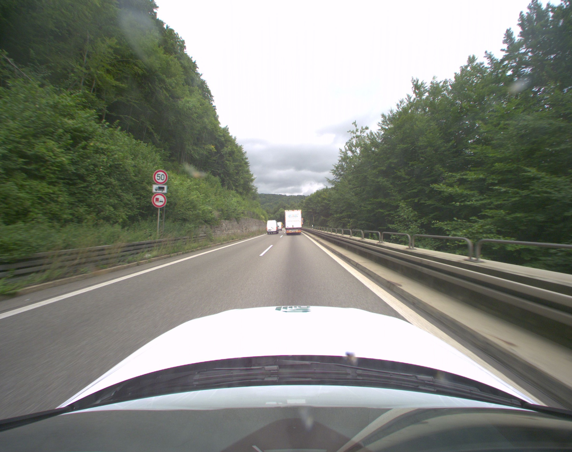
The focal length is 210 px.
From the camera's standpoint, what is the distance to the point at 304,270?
711 cm

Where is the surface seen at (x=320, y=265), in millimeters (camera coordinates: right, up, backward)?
(1140, -1518, -8033)

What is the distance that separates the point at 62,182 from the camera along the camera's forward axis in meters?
7.76

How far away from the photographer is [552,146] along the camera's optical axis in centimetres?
948

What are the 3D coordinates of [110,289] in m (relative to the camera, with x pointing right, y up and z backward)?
(-4.54, -1.61, -5.41)

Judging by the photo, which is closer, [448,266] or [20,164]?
[448,266]

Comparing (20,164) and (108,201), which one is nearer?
(20,164)

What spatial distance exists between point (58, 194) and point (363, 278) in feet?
35.1

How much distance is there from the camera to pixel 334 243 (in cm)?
1514

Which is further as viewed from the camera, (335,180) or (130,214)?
(335,180)

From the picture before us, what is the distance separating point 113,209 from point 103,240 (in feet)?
9.11

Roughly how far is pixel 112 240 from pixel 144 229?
2.95 metres

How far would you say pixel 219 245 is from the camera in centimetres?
1761

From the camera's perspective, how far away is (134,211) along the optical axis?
11139 millimetres

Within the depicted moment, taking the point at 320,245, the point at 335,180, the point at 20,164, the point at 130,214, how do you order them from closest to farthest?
the point at 20,164, the point at 130,214, the point at 320,245, the point at 335,180

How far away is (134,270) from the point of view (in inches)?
303

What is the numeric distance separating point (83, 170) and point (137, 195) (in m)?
3.53

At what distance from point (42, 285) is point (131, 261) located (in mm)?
3121

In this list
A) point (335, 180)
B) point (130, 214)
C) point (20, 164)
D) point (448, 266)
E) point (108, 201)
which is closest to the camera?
point (448, 266)

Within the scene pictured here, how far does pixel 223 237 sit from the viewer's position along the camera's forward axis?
20.0 metres

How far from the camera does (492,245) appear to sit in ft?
29.0

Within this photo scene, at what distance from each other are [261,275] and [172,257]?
6341 millimetres

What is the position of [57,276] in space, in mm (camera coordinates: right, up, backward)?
(-6295, -1386, -5805)
